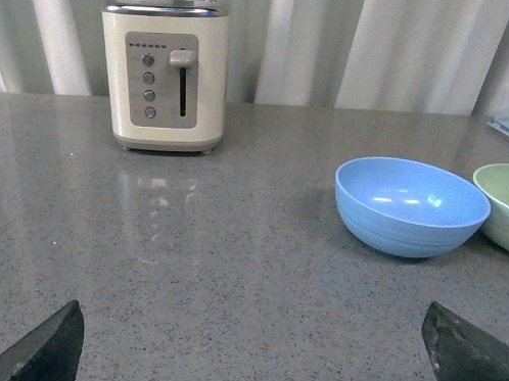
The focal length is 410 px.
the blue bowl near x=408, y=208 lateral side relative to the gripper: right
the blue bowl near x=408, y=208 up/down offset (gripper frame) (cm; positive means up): -12.2
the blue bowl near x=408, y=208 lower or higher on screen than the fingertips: higher
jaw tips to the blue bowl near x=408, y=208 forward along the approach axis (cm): 29.9
